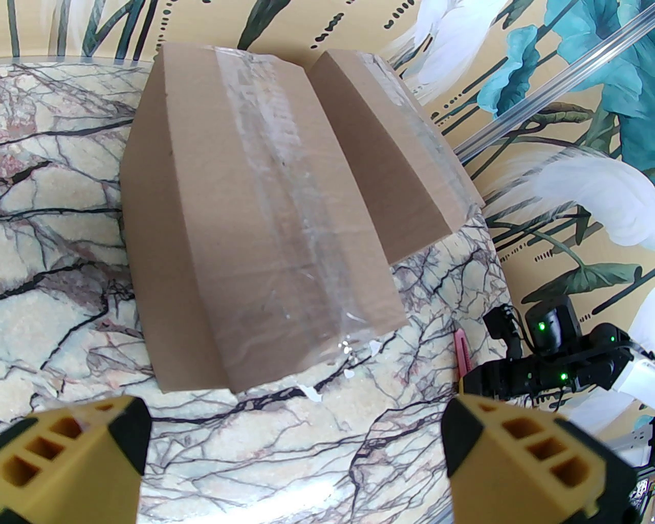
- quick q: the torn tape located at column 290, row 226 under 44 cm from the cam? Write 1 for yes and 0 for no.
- 1
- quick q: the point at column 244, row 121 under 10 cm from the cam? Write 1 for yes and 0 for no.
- 0
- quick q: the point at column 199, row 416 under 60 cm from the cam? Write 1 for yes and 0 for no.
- 1
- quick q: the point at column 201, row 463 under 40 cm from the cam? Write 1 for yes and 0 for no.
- 1
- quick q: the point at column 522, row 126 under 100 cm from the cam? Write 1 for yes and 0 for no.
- 1
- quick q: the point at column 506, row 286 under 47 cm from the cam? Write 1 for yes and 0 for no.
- 0
